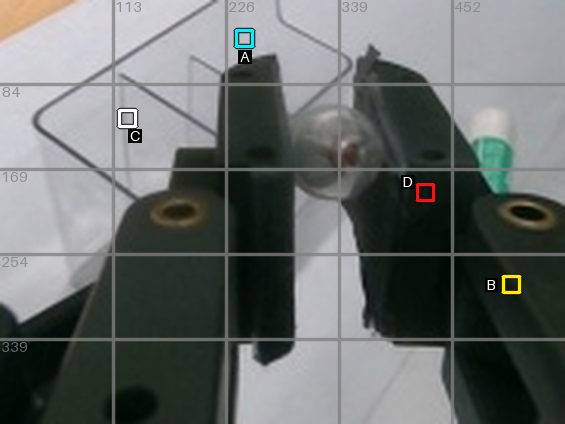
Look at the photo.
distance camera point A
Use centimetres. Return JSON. {"estimate_cm": 31.2}
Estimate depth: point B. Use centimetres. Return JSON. {"estimate_cm": 7.0}
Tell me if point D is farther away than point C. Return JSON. {"estimate": false}
